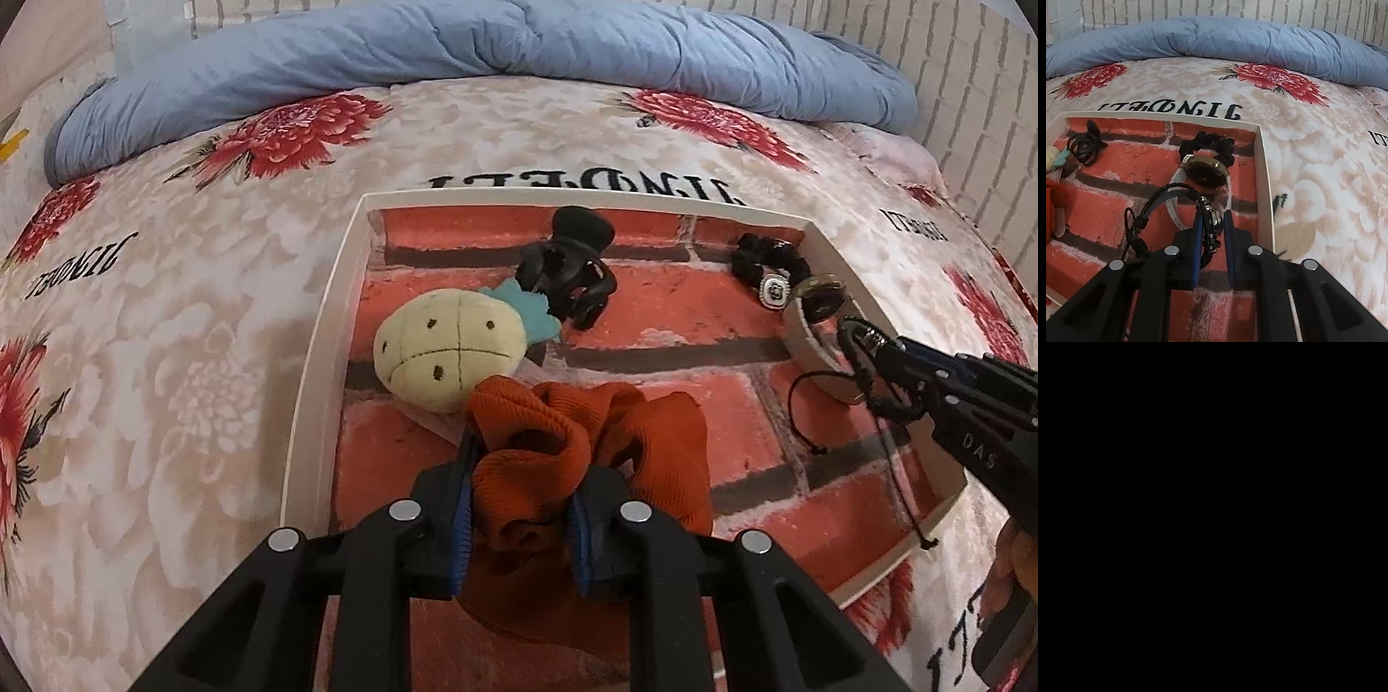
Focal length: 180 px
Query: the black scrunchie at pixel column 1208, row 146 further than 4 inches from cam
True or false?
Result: true
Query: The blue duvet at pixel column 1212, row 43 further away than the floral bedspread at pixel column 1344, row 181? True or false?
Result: true
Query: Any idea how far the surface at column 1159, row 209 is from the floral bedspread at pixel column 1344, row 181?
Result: 9.2 inches
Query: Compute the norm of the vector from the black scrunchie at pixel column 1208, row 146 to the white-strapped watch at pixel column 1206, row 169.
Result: 2.5 inches
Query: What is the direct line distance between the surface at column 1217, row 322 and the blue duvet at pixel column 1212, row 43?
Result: 25.4 inches
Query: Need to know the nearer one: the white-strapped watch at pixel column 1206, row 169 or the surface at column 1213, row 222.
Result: the surface at column 1213, row 222
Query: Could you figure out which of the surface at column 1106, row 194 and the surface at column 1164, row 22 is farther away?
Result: the surface at column 1164, row 22
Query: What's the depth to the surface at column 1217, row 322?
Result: 4.2 inches
